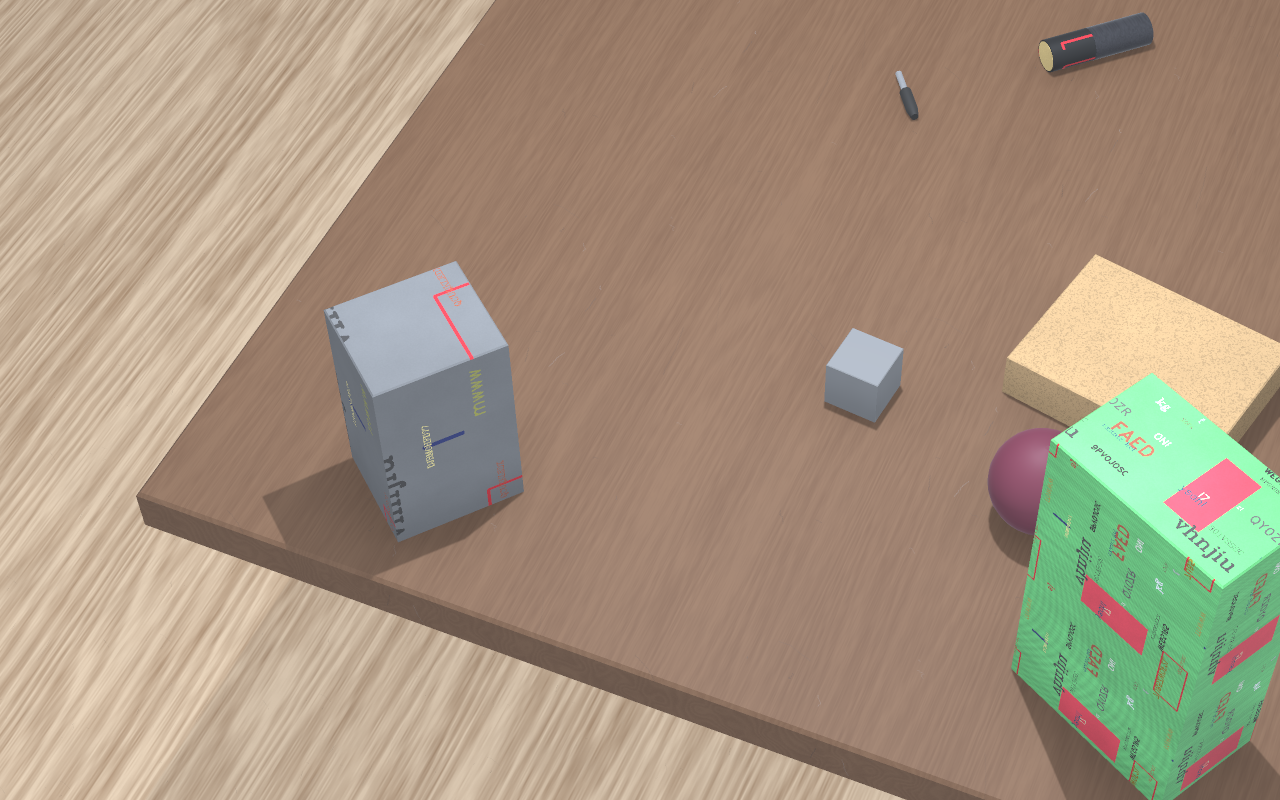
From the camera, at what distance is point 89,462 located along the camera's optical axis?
2.27m

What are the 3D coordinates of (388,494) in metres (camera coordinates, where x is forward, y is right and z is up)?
(1.205, -0.131, -0.049)

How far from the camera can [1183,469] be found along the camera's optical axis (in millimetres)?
1018

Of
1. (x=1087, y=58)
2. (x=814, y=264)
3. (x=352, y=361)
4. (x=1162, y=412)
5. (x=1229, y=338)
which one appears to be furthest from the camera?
(x=1087, y=58)

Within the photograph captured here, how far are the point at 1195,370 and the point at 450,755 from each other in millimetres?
971

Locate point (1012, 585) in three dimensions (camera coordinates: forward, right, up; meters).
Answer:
(1.206, 0.194, -0.097)

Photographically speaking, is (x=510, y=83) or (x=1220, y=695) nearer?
(x=1220, y=695)

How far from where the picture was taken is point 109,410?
2308mm

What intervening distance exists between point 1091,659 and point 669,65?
0.54 m

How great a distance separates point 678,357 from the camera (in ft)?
4.31

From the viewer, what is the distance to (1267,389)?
4.137 ft

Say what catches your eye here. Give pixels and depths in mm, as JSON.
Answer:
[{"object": "block", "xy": [863, 375], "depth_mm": 1259}, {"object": "box", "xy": [1153, 588], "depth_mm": 1022}]

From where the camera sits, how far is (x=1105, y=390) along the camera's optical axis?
1.25 meters

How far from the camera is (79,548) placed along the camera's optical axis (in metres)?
2.20

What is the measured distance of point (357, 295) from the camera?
1.35 m

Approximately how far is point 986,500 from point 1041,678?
0.12 m

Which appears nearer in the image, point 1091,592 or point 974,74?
point 1091,592

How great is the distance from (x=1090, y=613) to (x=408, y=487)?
0.36 m
